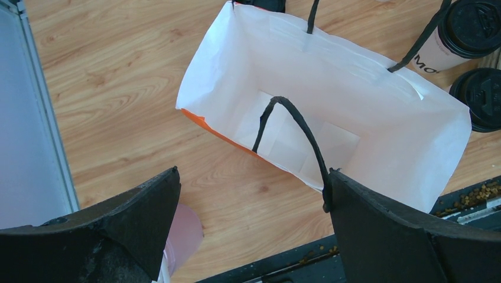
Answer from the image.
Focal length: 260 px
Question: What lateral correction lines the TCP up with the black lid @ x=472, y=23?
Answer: Right 30.1 centimeters

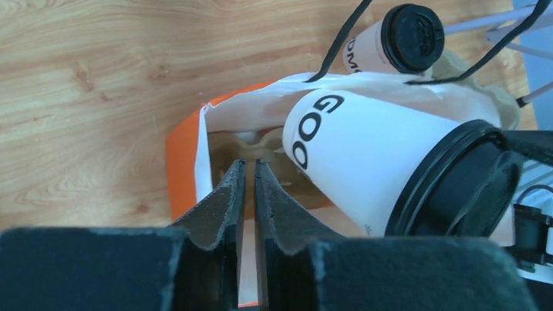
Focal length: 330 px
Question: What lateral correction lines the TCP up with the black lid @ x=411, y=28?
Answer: Right 19.6 centimeters

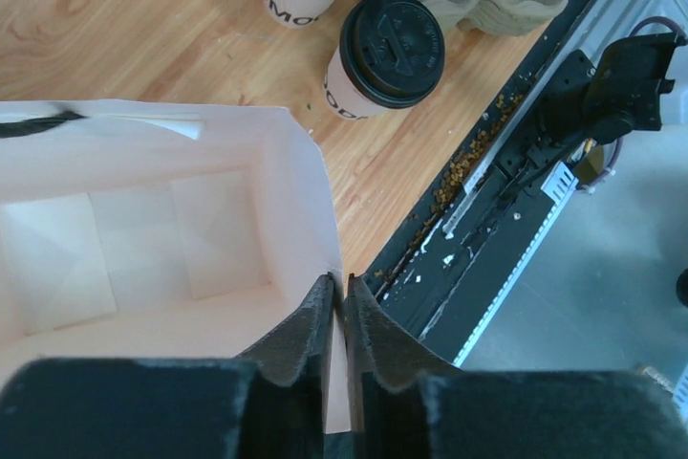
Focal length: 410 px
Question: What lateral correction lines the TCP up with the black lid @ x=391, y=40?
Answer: Right 3.7 centimeters

